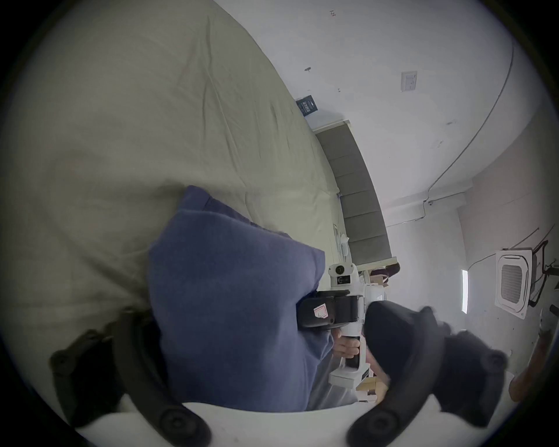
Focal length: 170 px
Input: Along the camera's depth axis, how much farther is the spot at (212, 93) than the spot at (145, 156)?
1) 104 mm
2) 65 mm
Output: 2
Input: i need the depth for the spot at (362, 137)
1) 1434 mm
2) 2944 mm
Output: 1
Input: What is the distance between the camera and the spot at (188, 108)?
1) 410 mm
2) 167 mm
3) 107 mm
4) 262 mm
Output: 3
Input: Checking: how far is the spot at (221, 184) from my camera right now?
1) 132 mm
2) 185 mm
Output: 1
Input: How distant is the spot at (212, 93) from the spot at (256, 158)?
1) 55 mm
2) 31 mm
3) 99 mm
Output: 3
